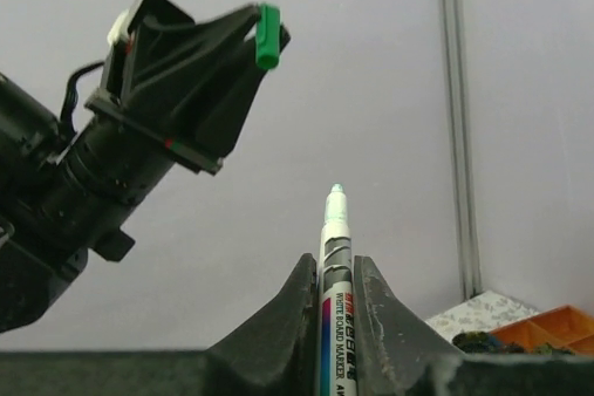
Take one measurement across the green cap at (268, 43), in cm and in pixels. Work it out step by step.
Actual span ≈ 3.1 cm
Edge pixels: (268, 5), (268, 69)
Apparent span = 69 - 5 = 64 px
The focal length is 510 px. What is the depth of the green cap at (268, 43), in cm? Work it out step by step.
Distance = focal length · actual span / apparent span = 510 · 3.1 / 64 = 24.7 cm
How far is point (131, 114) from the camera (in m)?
0.263
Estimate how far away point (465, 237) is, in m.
1.032
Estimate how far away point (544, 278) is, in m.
0.905
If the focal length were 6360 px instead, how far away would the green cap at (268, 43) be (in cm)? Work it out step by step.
Distance = focal length · actual span / apparent span = 6360 · 3.1 / 64 = 308.1 cm
